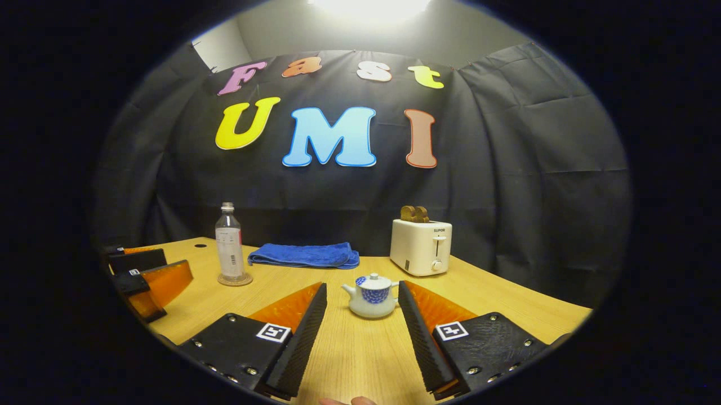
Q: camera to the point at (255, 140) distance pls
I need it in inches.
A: Around 23.2 inches.
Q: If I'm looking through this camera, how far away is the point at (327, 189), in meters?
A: I'd say 0.632 meters.
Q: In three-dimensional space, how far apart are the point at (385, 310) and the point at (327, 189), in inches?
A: Straight line: 19.3 inches.
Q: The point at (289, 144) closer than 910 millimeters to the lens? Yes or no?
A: Yes.
